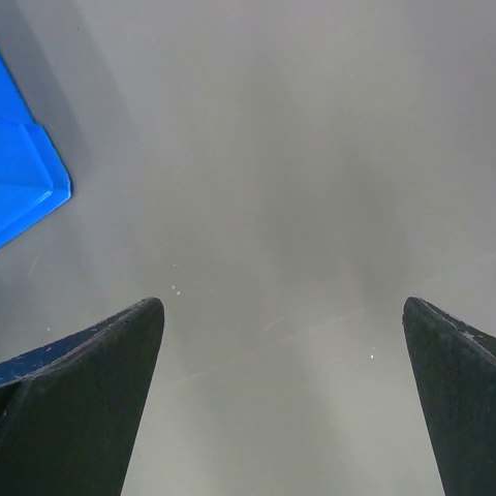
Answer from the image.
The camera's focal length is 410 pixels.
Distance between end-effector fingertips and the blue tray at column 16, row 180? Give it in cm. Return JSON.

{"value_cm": 19.4}

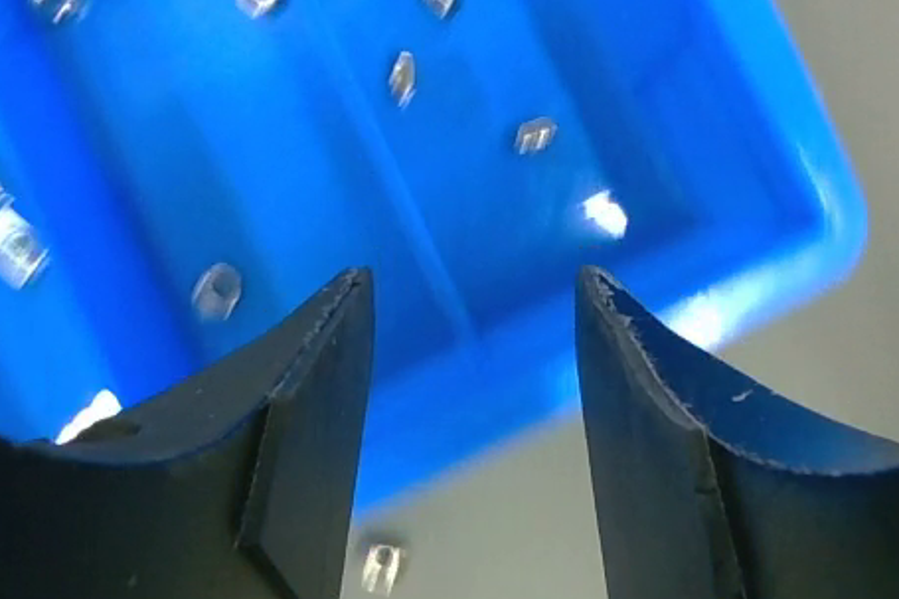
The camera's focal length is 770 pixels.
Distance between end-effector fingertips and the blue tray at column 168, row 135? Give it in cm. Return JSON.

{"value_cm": 13.6}

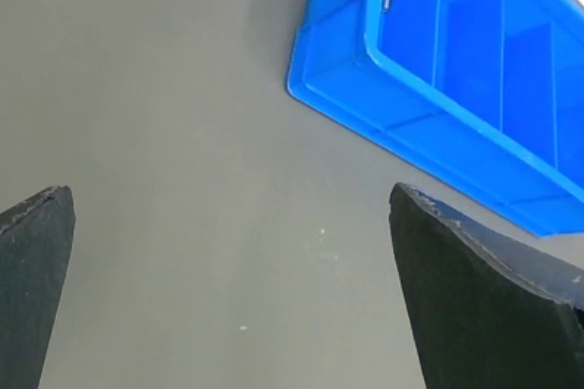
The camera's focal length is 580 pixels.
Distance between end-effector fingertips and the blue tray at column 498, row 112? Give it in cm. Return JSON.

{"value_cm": 39.9}

